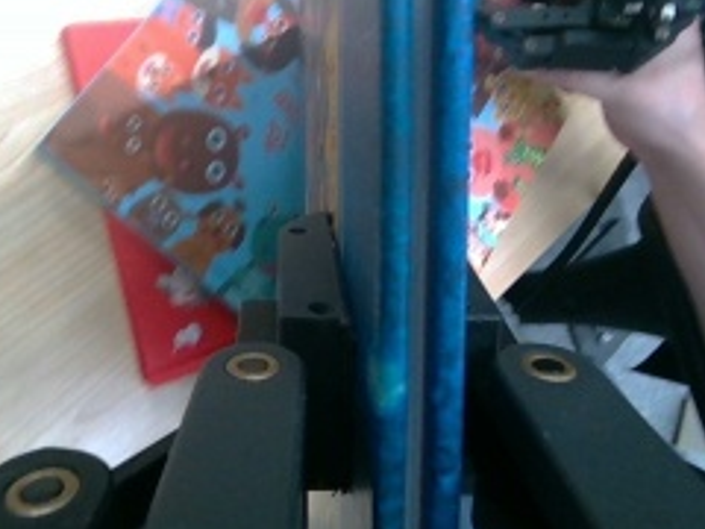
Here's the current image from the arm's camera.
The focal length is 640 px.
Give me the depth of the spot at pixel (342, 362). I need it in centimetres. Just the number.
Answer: 8.3
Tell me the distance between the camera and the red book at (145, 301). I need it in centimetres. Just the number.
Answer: 30.4
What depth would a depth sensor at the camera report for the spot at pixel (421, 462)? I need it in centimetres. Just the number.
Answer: 7.0
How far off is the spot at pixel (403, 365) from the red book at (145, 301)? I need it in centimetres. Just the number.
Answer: 25.8
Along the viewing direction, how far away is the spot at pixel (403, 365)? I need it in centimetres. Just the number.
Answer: 7.0
